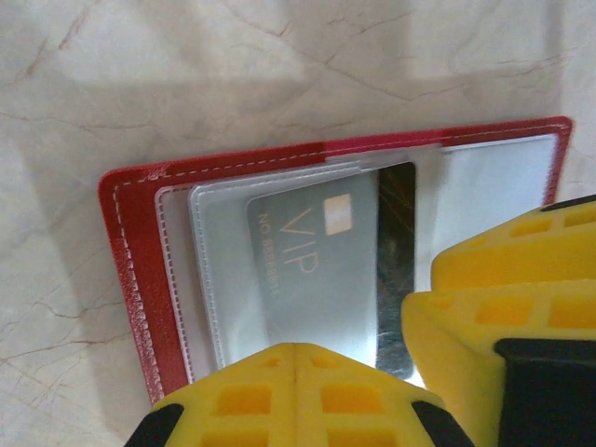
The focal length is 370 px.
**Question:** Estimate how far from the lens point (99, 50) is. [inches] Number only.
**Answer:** 3.1

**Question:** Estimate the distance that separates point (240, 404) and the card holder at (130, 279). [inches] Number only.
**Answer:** 1.8

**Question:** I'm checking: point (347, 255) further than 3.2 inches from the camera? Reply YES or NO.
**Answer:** YES.

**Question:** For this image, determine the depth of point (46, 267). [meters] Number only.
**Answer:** 0.088

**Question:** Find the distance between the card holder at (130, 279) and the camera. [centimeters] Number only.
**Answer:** 9.6

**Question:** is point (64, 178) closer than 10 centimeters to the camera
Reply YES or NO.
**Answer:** YES.

